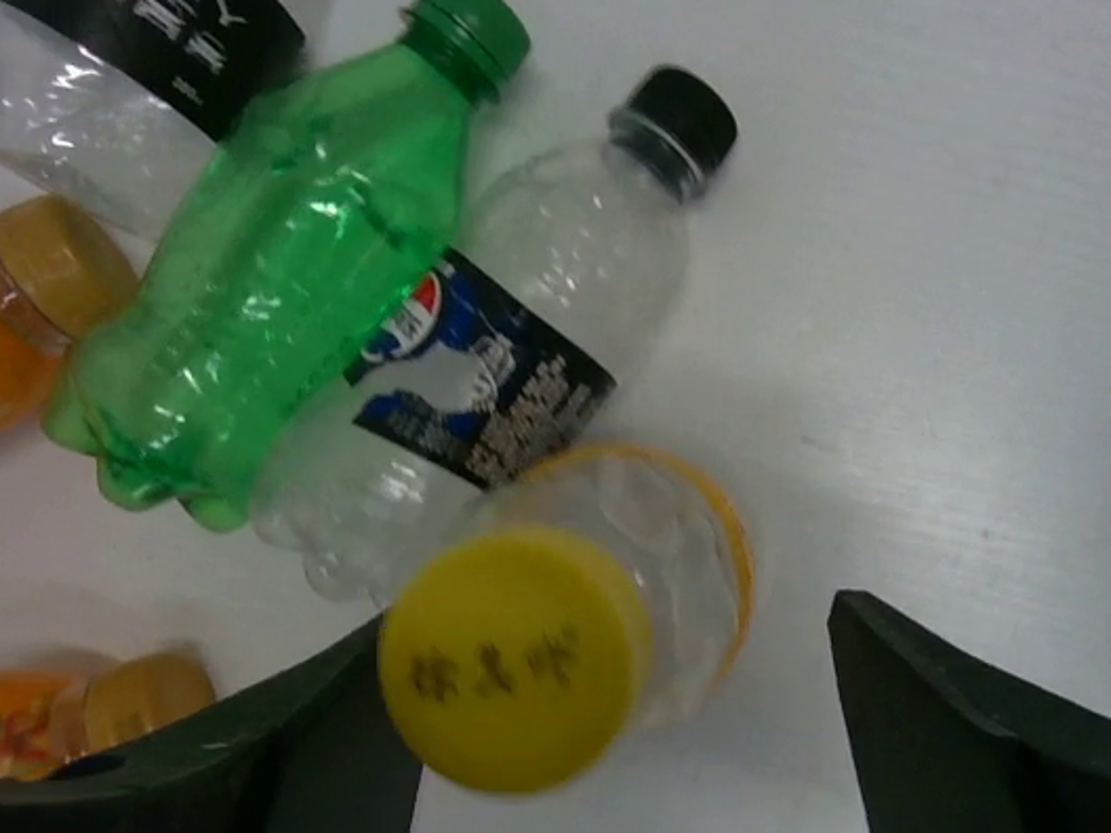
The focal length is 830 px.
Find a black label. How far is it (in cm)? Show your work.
Position in the image: (476, 383)
Edges: (387, 322), (551, 451)
Apparent size = sqrt((551 - 387)**2 + (451 - 322)**2) = 209 px
Physical size ~ 4.9 cm
Distance = focal length * physical size / apparent size = 830 * 4.9 / 209 = 19.5 cm
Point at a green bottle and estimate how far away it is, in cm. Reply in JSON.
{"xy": [327, 205], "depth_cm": 21.1}
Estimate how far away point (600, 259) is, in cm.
19.9
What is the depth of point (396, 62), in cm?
21.4
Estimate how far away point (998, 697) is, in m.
0.093
